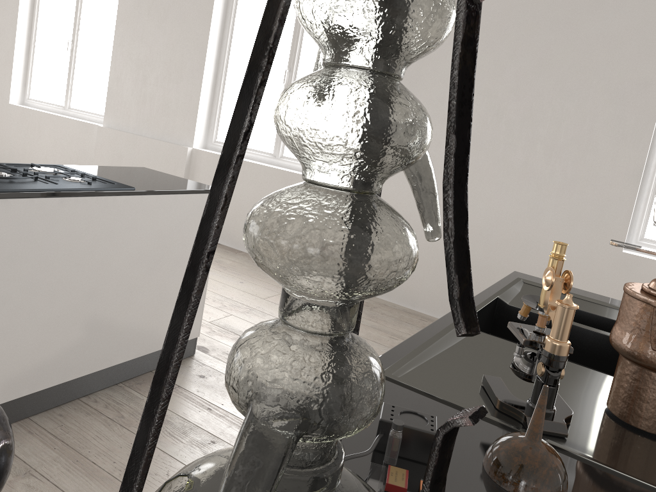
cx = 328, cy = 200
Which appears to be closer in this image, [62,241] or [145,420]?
[145,420]

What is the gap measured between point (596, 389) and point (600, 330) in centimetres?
48

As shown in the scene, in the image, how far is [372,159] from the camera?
300mm

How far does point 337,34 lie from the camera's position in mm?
301

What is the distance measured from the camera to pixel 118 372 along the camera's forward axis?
252 centimetres

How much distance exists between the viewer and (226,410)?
2479mm

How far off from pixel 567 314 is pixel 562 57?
338 cm

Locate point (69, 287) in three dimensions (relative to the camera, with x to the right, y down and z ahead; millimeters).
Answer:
(-1000, 335, 2191)

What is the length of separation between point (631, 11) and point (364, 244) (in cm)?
404

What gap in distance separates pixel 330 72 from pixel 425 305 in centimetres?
424

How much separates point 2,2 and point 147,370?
6.36 meters

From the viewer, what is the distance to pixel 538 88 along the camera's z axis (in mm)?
3924

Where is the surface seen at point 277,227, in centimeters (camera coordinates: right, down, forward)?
(-3, 1, 30)

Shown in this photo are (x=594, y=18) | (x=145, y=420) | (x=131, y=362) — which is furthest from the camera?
(x=594, y=18)

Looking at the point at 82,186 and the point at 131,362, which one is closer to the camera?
the point at 82,186

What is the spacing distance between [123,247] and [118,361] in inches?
20.9

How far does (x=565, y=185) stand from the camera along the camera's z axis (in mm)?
3856

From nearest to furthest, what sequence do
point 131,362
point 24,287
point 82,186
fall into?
point 24,287
point 82,186
point 131,362

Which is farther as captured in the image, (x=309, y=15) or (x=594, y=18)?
(x=594, y=18)

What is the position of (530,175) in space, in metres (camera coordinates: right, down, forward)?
(1.42, -0.17, 3.97)

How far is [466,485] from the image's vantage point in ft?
2.39

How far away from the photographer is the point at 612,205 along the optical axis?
146 inches

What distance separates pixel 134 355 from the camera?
2.57m
